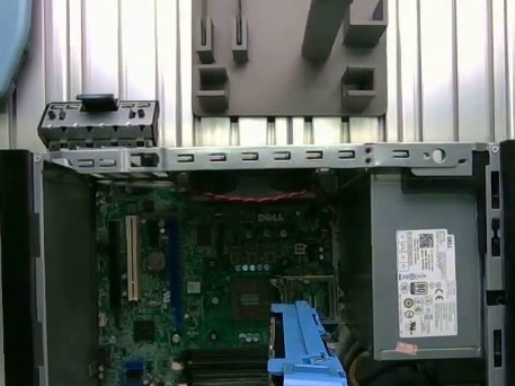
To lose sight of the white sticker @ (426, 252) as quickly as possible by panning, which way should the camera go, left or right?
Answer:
left
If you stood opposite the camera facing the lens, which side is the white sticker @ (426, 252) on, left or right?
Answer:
left
